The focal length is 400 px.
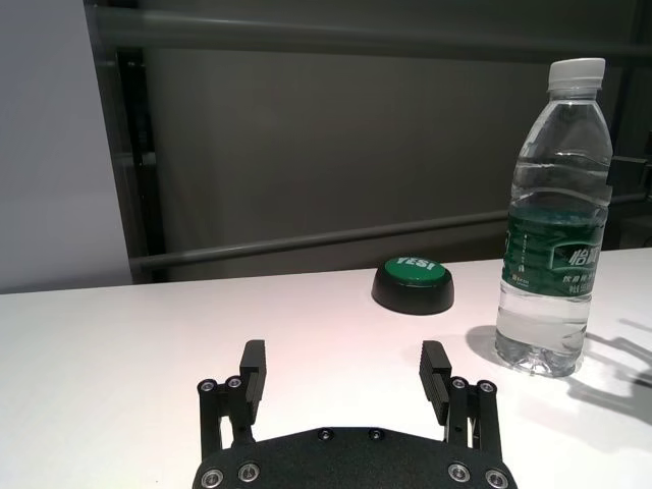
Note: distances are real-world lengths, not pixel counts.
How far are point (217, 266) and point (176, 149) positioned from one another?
0.256 m

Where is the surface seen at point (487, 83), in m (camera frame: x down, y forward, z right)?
(-0.388, 0.956, 0.398)

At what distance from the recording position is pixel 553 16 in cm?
95.8

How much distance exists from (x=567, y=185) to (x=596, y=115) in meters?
0.048

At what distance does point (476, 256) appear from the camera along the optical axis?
42.69 inches

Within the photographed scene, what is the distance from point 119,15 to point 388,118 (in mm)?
565

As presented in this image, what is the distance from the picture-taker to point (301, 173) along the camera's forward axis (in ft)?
2.876

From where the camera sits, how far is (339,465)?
0.097 m

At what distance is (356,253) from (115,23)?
648 mm

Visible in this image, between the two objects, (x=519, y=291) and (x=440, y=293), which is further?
(x=440, y=293)

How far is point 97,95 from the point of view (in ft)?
1.349

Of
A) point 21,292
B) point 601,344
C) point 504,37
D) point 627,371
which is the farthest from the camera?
point 504,37

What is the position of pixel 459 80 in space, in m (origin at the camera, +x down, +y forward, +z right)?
(-0.382, 0.930, 0.322)

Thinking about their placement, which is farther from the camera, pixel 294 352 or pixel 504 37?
pixel 504 37

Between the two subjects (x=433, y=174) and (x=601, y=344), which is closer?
(x=601, y=344)

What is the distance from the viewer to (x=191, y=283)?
1.501 ft

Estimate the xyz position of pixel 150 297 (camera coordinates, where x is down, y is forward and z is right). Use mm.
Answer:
(58, 424, -184)

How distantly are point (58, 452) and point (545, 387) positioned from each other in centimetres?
32.6

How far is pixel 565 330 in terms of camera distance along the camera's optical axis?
0.286 m

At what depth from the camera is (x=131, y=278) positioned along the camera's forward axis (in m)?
0.484

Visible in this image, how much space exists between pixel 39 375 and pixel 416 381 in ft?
0.941

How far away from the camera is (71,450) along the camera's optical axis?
9.31 inches

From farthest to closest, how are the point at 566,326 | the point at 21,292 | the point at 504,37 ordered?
the point at 504,37 > the point at 21,292 > the point at 566,326
